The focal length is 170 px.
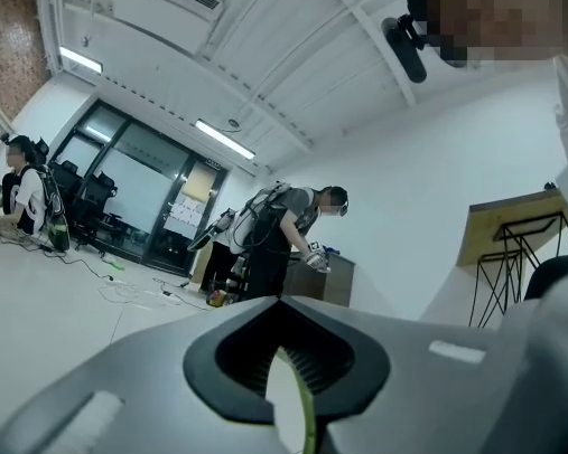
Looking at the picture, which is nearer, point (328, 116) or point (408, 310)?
point (408, 310)

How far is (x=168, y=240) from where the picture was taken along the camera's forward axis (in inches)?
108.26

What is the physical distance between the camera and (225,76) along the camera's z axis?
179.2cm

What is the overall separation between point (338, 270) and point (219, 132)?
2.64m

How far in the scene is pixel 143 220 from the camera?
97.95 inches

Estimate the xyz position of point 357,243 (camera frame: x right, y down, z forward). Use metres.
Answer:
(0.767, 0.173, 1.692)

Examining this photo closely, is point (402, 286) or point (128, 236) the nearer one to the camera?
point (402, 286)

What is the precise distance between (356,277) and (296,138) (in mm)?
2319

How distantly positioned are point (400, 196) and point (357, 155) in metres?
0.88

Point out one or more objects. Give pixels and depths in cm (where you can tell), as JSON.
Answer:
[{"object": "standing person", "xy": [289, 233]}, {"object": "floor", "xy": [11, 324]}, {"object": "desk", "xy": [327, 277], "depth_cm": 130.9}, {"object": "toilet brush handle", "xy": [306, 425]}]

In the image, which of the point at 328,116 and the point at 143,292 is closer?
the point at 143,292

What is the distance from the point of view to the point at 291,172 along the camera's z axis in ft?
10.12

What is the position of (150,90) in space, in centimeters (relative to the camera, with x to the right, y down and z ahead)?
(-242.7, -251.7, 200.5)

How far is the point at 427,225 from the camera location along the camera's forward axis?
4.066ft

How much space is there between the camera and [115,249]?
2062mm

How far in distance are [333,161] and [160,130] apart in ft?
11.60

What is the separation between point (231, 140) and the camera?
2.54 m

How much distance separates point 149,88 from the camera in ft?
6.49
